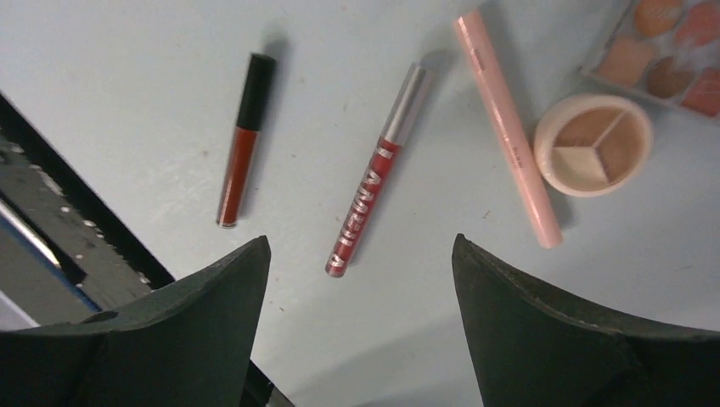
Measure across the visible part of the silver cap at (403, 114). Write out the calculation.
Physical size ≈ 3.9 cm
Edges: (392, 141), (424, 68)
Apparent size = √((424 − 392)² + (141 − 68)²) = 80 px
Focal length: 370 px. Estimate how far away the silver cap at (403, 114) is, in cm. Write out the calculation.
Depth = focal length × physical size / apparent size = 370 × 3.9 / 80 = 18.0 cm
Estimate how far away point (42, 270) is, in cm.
27.4
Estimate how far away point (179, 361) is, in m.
0.076
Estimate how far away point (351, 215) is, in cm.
20.9
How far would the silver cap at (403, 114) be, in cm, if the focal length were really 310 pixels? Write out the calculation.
Depth = focal length × physical size / apparent size = 310 × 3.9 / 80 = 15.1 cm
